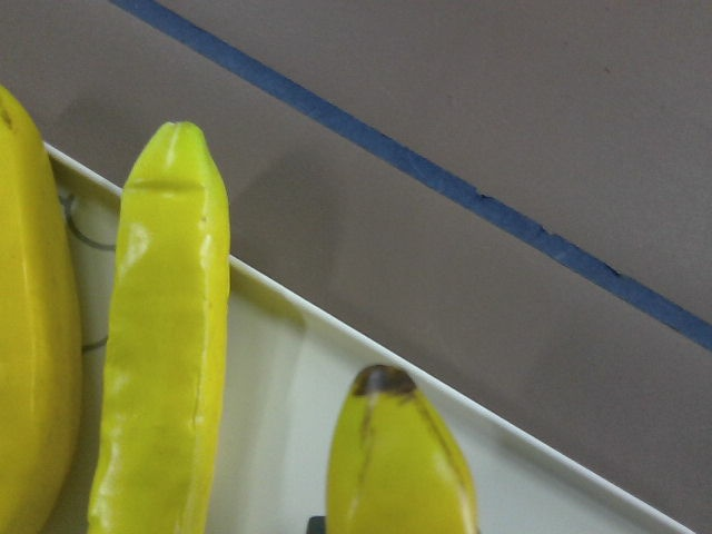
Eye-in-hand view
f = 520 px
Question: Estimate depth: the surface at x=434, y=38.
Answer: Approximately 21.8 cm.

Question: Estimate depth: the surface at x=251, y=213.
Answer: Approximately 20.4 cm.

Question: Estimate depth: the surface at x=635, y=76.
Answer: Approximately 22.2 cm.

